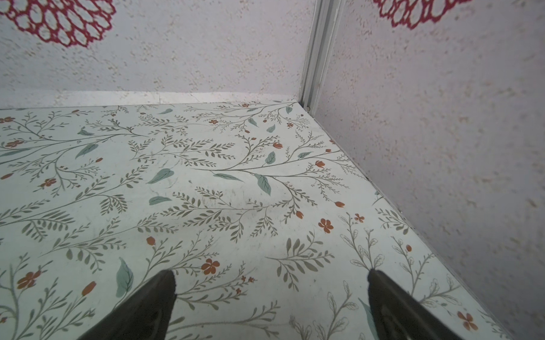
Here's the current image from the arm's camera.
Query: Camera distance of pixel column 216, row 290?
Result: About 0.168 m
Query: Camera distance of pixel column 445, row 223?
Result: About 0.260 m
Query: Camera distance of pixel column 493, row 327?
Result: About 0.171 m
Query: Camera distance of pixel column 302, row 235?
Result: About 0.215 m
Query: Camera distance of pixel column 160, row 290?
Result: About 0.083 m
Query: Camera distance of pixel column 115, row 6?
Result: About 0.327 m
